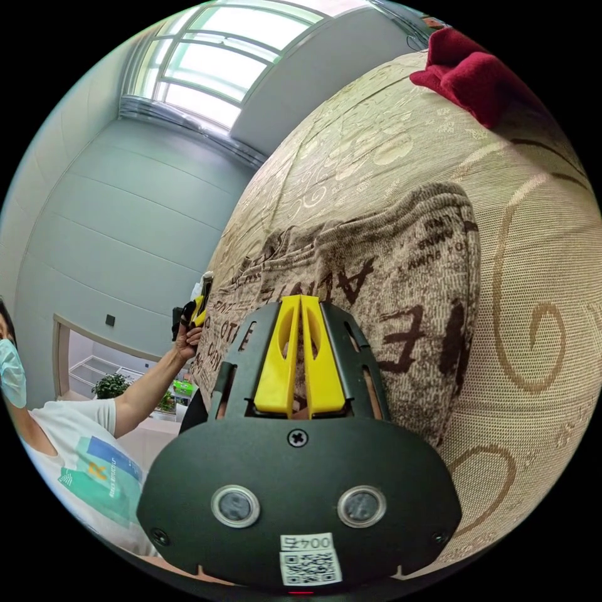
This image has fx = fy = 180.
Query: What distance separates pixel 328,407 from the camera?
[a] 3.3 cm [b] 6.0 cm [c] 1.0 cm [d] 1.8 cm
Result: b
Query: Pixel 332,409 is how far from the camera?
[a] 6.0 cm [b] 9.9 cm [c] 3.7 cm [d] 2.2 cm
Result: a
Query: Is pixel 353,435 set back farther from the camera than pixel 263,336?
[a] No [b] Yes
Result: a
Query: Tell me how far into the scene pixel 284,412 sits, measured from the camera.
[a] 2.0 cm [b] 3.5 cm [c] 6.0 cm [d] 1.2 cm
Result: c
